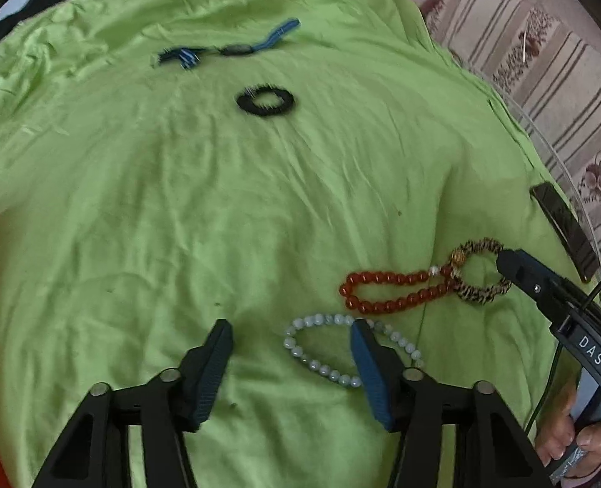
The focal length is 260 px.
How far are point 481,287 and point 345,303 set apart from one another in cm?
11.1

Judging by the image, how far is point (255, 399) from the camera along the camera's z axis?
0.340 ft

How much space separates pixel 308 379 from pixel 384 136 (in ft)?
0.70

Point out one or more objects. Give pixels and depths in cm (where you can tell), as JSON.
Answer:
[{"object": "leopard scrunchie", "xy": [482, 292], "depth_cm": 14.4}, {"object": "pale bead bracelet", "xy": [315, 355]}, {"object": "red bead bracelet", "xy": [390, 292]}, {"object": "blue strap", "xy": [228, 49], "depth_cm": 27.9}, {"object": "black hair tie", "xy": [265, 101]}]

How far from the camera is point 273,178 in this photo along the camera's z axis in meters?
0.17

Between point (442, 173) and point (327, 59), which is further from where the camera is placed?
point (327, 59)

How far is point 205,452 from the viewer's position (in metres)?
0.08

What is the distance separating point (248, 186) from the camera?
16.8cm

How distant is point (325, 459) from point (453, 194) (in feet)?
0.72

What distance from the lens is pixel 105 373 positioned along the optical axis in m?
0.09

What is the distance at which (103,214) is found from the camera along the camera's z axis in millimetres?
134

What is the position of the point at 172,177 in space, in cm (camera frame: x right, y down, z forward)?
(-8.9, -4.8, 16.0)

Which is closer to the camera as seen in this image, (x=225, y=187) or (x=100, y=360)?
(x=100, y=360)

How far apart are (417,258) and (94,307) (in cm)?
20.4

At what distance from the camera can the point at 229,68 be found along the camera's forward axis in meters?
0.25

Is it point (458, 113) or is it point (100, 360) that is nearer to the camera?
point (100, 360)

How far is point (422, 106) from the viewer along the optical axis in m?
0.27

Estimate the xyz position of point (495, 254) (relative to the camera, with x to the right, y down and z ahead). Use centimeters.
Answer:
(16.8, 0.6, 17.3)
